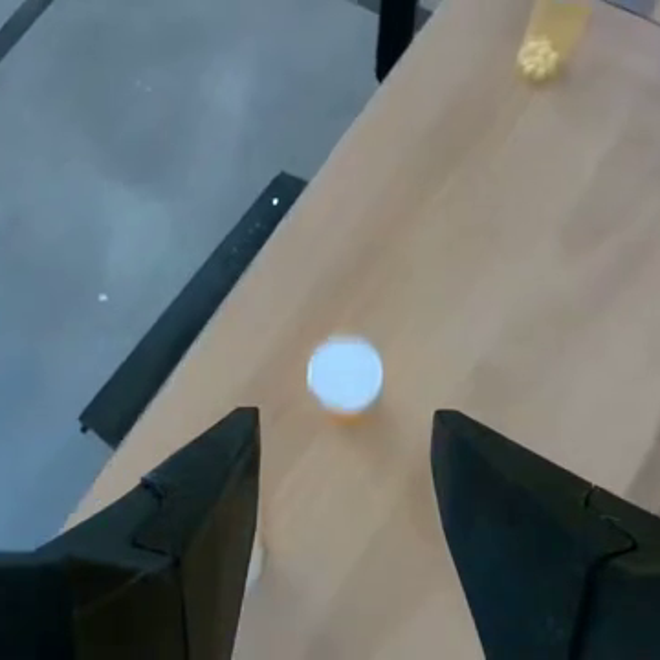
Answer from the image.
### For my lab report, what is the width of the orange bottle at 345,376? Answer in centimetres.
2.7

